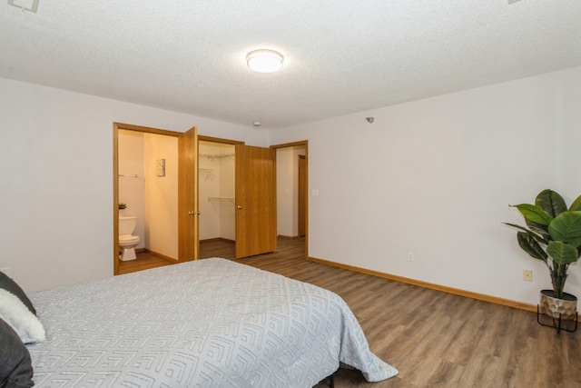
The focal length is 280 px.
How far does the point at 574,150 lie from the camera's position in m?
2.76

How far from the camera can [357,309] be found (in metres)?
3.00

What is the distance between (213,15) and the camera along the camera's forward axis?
1.90 meters

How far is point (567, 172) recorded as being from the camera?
2791 mm

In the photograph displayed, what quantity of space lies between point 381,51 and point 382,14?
20.8 inches

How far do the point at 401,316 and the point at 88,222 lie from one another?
12.6ft

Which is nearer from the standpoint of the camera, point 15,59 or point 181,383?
point 181,383

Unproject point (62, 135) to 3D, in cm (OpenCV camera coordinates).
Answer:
(-273, -70, 338)

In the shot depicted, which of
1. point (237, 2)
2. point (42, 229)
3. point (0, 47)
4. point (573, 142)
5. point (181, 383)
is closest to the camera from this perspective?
point (181, 383)

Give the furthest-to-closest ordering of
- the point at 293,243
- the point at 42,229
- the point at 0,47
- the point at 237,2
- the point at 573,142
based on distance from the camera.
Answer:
the point at 293,243, the point at 42,229, the point at 573,142, the point at 0,47, the point at 237,2

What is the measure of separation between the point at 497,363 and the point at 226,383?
2039 mm

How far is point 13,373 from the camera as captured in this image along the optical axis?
37.4 inches

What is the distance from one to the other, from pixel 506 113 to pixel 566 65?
0.60 meters

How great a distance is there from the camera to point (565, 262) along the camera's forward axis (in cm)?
244

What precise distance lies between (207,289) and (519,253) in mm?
3246

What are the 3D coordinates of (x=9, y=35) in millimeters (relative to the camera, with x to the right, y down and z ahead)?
(-2155, -1212, 2162)

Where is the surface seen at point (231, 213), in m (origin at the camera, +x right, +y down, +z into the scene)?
(-1.44, 0.47, 6.91)

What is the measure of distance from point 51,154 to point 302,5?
132 inches

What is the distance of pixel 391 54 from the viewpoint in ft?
8.06

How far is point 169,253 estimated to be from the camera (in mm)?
4945

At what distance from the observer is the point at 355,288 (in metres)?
3.65

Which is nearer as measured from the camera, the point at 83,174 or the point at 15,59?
the point at 15,59

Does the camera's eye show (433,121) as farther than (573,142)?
Yes
